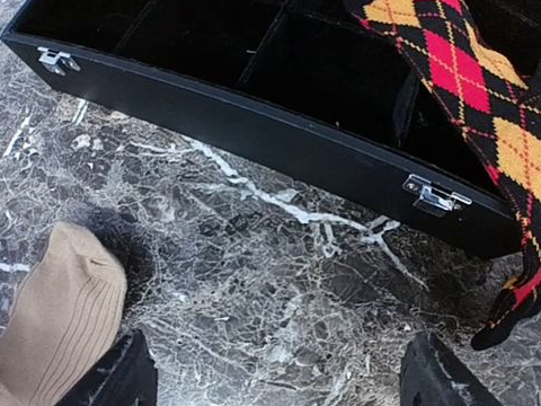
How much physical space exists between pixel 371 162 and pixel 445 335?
0.403 ft

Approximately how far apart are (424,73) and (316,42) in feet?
0.233

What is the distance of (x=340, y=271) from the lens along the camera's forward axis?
224 millimetres

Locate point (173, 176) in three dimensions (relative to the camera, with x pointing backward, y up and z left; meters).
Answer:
(-0.247, 0.018, 0.064)

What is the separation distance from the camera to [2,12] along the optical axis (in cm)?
31.5

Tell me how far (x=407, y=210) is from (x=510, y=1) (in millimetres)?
190

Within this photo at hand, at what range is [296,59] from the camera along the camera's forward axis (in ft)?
0.793

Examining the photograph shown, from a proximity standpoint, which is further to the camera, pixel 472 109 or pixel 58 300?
pixel 58 300

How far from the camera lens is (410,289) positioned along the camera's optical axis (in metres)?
0.218

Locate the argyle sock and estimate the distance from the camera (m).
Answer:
(488, 95), 0.181 m

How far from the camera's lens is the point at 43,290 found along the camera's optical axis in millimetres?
223

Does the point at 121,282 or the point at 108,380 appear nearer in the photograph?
the point at 108,380

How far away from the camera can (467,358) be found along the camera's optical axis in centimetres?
20.4

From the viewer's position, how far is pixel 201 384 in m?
0.212

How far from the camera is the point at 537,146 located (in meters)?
0.158

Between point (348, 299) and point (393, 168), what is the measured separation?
0.302 feet

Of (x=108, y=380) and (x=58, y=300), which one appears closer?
(x=108, y=380)

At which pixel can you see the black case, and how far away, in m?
[263,129], 0.186 m

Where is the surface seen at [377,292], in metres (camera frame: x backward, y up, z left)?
(-0.219, -0.053, -0.063)
